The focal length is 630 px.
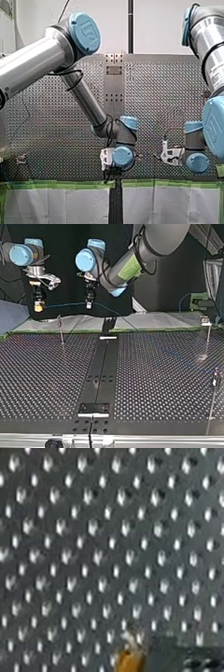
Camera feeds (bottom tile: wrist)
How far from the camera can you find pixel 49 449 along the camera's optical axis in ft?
1.233

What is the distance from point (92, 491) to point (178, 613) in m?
0.094

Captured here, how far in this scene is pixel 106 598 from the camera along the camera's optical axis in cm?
41.5

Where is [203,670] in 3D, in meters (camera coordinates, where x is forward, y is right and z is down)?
(0.119, 0.017, 0.021)

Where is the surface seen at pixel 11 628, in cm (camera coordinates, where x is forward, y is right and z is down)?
(44.5, -6.5, 4.6)

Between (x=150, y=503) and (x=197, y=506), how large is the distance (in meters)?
0.027

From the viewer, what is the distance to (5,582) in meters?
0.428

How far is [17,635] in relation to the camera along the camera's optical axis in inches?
17.59

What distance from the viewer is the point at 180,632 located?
0.413 meters

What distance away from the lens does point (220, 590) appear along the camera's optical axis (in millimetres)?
391

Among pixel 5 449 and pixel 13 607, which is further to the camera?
pixel 13 607

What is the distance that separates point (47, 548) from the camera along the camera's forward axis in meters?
0.408

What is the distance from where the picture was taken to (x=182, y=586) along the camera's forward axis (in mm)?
396

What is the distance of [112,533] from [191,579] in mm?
55

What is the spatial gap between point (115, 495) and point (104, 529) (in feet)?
0.078

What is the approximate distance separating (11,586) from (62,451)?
0.102 m

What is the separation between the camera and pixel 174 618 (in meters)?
0.409

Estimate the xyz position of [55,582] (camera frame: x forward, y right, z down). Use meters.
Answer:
(0.418, -0.035, 0.014)

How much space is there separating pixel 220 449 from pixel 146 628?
0.434 ft
